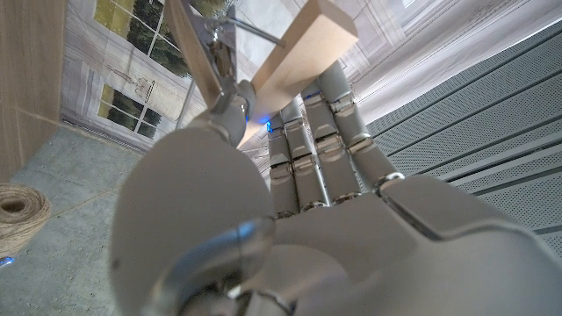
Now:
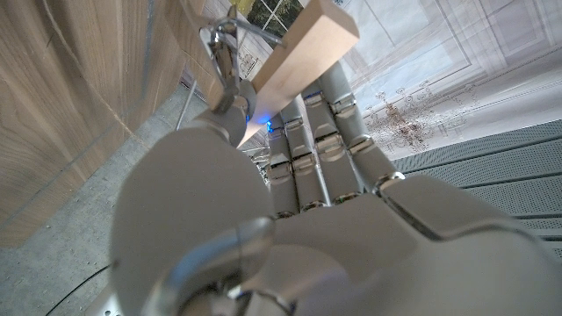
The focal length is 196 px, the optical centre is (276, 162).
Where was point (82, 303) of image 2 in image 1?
out of view
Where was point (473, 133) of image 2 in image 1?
[364, 121]
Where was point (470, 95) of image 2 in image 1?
[352, 91]
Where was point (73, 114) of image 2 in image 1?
out of view
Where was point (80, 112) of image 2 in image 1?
out of view
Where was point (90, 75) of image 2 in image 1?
out of view
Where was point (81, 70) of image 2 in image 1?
out of view
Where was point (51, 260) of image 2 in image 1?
out of view
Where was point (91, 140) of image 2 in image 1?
out of view
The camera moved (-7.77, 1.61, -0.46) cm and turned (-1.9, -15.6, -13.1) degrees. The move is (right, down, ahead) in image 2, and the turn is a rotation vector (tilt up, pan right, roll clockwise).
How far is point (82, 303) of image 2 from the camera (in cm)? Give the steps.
Same point in image 1: out of view, so can't triangulate
Depth by eye ≈ 62.8 cm
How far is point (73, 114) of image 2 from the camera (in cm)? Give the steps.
Same point in image 1: out of view, so can't triangulate
Depth by eye ≈ 39.2 cm
